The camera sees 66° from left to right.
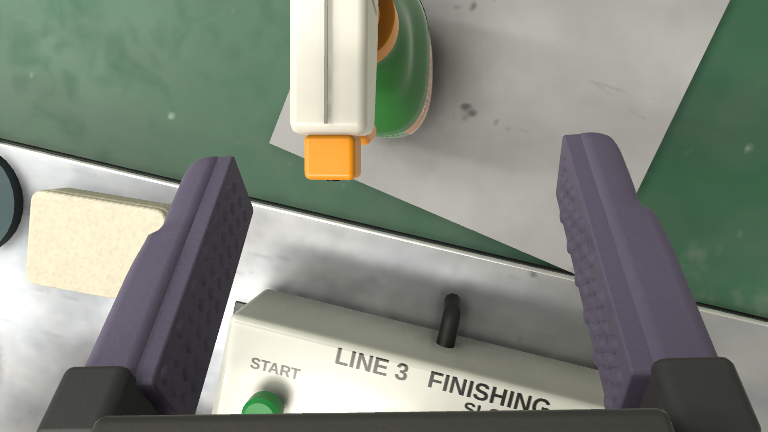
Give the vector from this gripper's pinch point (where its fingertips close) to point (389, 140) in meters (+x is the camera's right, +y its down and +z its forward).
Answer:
(0.001, -0.042, 0.270)

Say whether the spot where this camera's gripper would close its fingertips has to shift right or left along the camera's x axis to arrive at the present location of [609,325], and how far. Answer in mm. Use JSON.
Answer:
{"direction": "right", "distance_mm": 32}

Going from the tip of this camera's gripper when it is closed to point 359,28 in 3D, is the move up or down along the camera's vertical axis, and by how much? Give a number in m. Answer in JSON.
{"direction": "up", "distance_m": 0.046}

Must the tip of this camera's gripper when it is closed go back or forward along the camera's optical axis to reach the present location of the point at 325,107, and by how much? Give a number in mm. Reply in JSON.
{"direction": "forward", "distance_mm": 45}

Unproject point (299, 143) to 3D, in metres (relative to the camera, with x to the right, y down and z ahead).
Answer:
(-0.058, -0.050, 0.406)

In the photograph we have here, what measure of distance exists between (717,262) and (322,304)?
26.4cm

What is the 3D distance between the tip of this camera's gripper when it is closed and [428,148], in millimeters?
271

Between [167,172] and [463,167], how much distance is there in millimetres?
209

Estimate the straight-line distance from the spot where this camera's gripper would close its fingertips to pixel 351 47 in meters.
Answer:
0.062

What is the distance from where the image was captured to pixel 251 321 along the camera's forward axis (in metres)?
0.347

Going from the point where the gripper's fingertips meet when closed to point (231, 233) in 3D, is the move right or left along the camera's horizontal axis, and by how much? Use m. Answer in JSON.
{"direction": "left", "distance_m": 0.035}

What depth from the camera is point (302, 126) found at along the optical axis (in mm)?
179

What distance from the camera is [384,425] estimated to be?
0.069 metres

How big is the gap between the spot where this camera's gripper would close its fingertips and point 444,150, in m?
0.272

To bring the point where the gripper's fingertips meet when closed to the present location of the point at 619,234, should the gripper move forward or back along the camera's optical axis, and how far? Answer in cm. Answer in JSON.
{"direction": "back", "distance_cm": 3.2}

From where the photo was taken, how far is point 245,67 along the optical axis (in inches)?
16.04

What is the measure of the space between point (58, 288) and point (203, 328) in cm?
34.9

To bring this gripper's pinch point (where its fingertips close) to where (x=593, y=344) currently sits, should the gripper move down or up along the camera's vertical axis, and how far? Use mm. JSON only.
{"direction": "down", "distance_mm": 32}

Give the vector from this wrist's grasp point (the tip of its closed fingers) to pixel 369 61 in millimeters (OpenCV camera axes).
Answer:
(-7, -38, 51)

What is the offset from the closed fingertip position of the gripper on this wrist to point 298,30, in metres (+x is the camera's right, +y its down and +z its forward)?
(-0.028, -0.046, 0.046)
